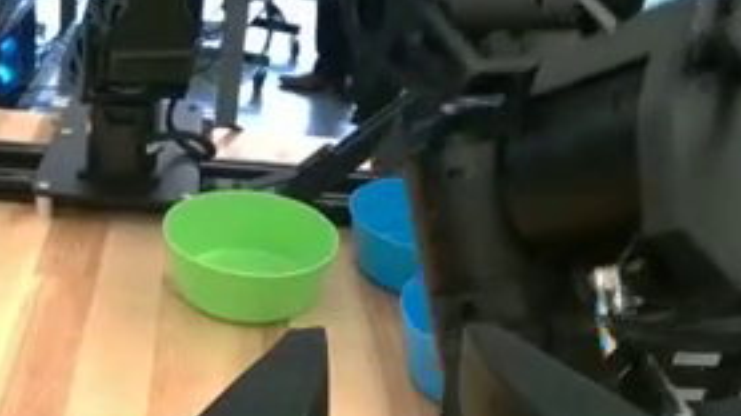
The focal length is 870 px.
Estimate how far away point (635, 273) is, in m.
0.231
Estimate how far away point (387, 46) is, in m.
0.290
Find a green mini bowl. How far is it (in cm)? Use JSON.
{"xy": [254, 246], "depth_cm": 63.1}
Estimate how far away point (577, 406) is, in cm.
8.2
